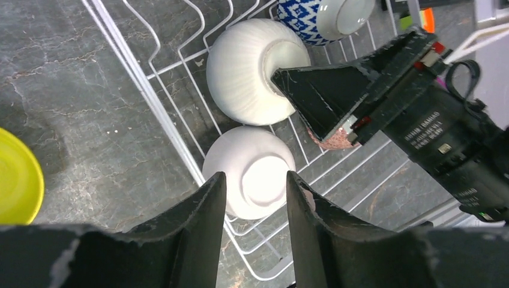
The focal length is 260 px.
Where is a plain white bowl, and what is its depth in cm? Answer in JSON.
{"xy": [259, 47], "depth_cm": 24.0}
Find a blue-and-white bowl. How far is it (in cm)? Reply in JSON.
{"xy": [324, 20], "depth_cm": 25.6}
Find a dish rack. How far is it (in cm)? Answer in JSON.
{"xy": [242, 230], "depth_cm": 35.7}
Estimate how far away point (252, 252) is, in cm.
36.9
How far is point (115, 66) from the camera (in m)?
0.263
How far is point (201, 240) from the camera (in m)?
0.083
